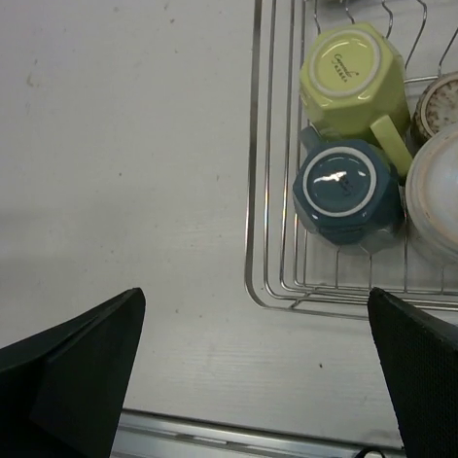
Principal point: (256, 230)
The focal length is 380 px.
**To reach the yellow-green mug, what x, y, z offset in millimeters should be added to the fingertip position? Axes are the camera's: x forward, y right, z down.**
104, 66, -106

